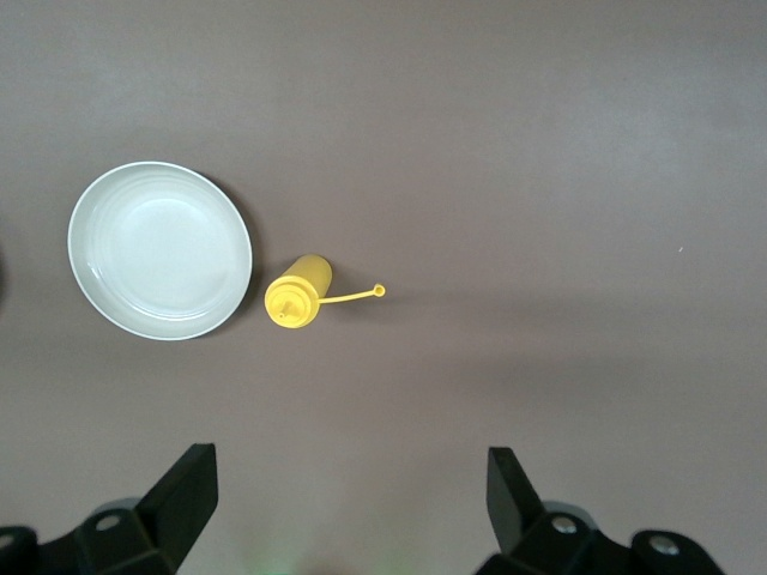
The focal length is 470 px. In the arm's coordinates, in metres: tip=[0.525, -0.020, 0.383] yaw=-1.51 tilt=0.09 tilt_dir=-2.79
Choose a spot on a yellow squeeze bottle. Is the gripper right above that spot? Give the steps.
Yellow squeeze bottle: pixel (294, 298)
Going straight down, the gripper lands at: (365, 274)
Error right in the image ~ -0.059 m
Error up in the image ~ 0.006 m (measured in the arm's xy plane; from this camera angle, the point appears below the landing spot)
Image right, in the arm's axes = (cos(yaw), sin(yaw)) = (cos(-1.51), sin(-1.51)) = (0.061, -0.998)
Image up, in the arm's axes = (-sin(yaw), cos(yaw)) = (0.998, 0.061)
Move = error right * image right + error up * image up = -0.059 * (0.061, -0.998) + 0.006 * (0.998, 0.061) = (0.002, 0.059) m
Target = tip + move = (0.525, -0.020) + (0.002, 0.059) = (0.527, 0.039) m
Distance to move = sqrt(0.002**2 + 0.059**2) = 0.059 m
Lined up (within 0.02 m)? 0.059 >= 0.02, so no
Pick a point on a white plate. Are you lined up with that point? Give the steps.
White plate: pixel (161, 258)
Going straight down, the gripper lands at: (365, 274)
Error right in the image ~ -0.233 m
Error up in the image ~ 0.024 m
Image right, in the arm's axes = (cos(yaw), sin(yaw)) = (cos(-1.51), sin(-1.51)) = (0.061, -0.998)
Image up, in the arm's axes = (-sin(yaw), cos(yaw)) = (0.998, 0.061)
Move = error right * image right + error up * image up = -0.233 * (0.061, -0.998) + 0.024 * (0.998, 0.061) = (0.010, 0.234) m
Target = tip + move = (0.525, -0.020) + (0.010, 0.234) = (0.535, 0.214) m
Distance to move = sqrt(0.010**2 + 0.234**2) = 0.234 m
Lined up (within 0.02 m)? 0.234 >= 0.02, so no
